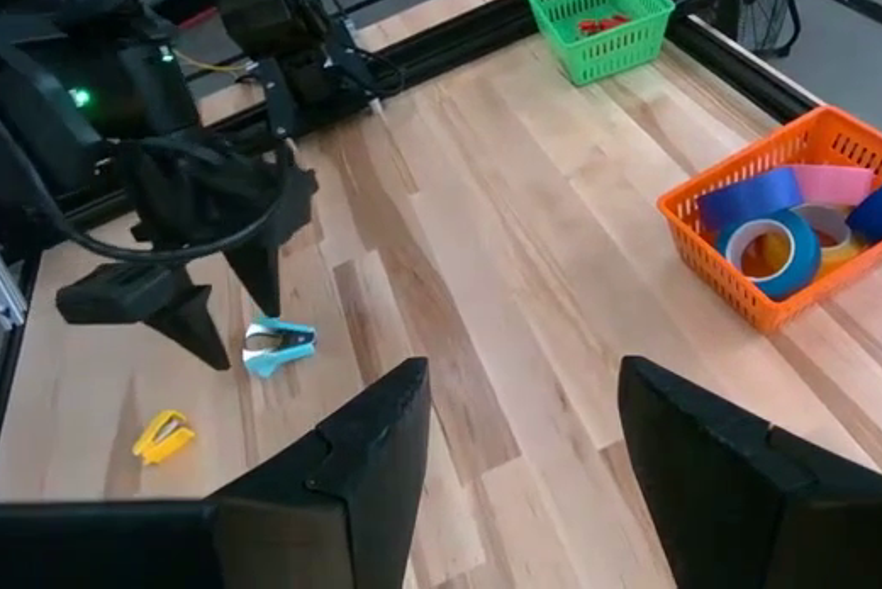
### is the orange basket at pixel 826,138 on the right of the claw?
yes

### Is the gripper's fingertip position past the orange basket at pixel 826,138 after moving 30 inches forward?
yes

